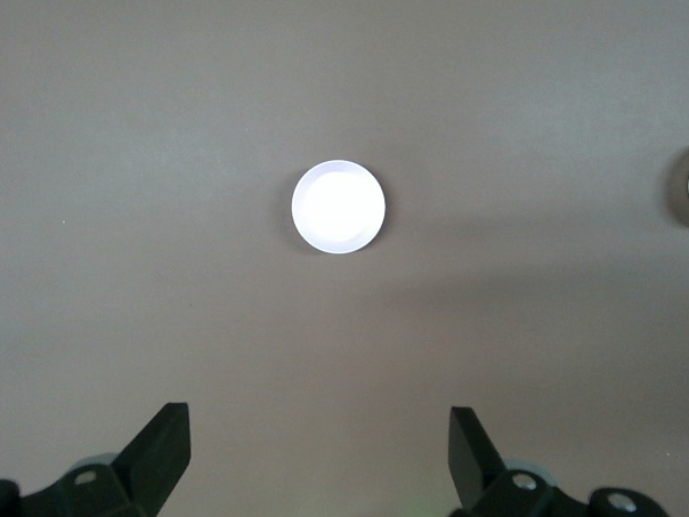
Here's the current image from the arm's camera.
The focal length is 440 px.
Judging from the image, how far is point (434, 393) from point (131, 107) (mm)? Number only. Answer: 582
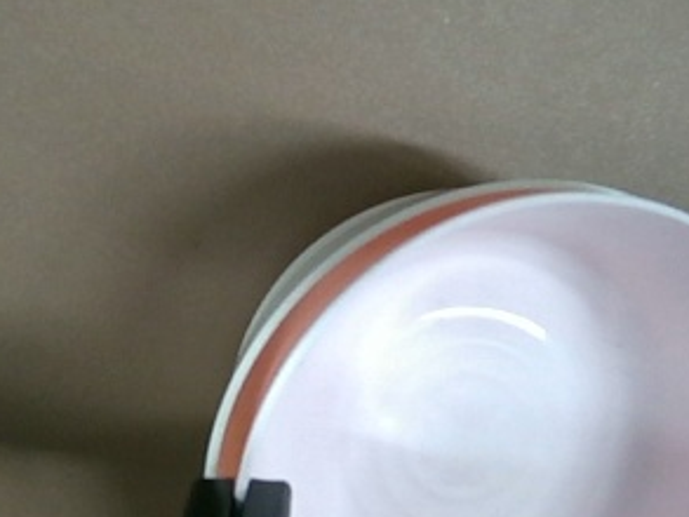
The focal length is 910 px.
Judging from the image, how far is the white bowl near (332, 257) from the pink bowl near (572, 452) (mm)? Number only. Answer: 78
